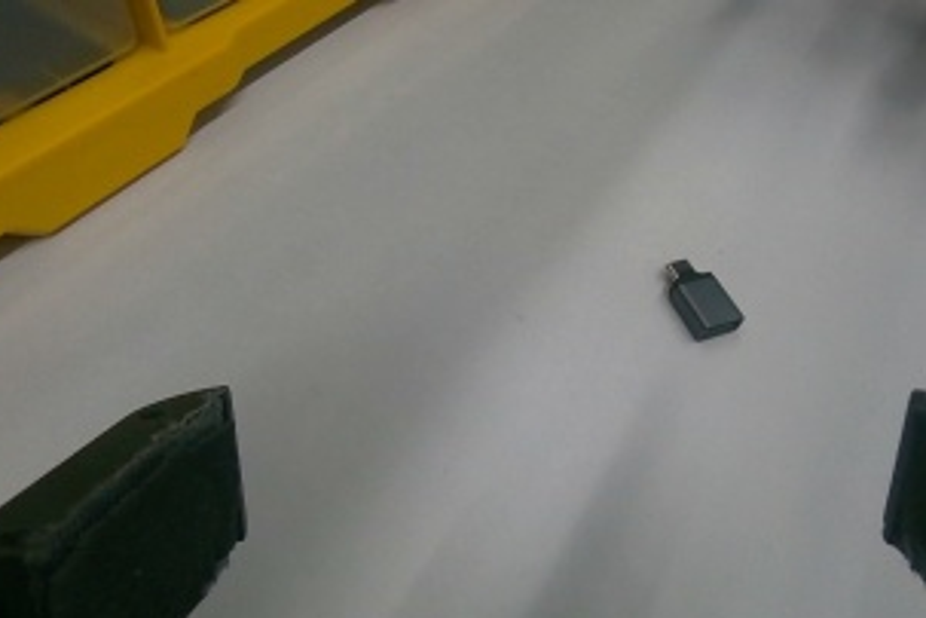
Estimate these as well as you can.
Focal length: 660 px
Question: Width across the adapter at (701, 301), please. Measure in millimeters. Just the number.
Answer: 16

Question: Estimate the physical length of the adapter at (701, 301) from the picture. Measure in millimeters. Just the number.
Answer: 27

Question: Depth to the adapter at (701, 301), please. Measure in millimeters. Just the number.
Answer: 190

